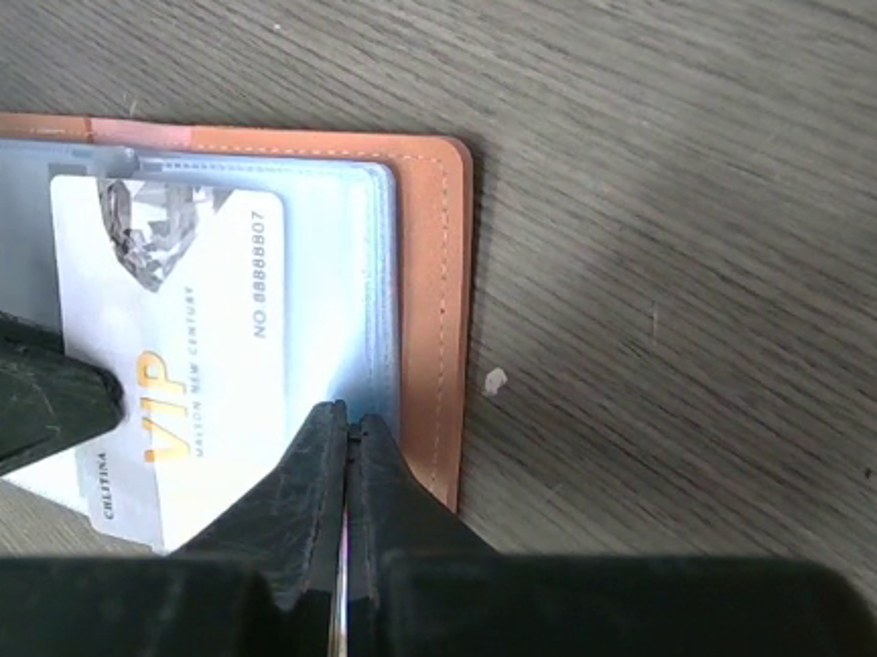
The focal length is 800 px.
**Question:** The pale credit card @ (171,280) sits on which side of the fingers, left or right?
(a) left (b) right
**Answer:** a

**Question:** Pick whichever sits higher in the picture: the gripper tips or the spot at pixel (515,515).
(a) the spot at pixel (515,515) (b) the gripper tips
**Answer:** b

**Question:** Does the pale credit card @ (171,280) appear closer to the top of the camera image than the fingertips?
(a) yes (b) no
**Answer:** a

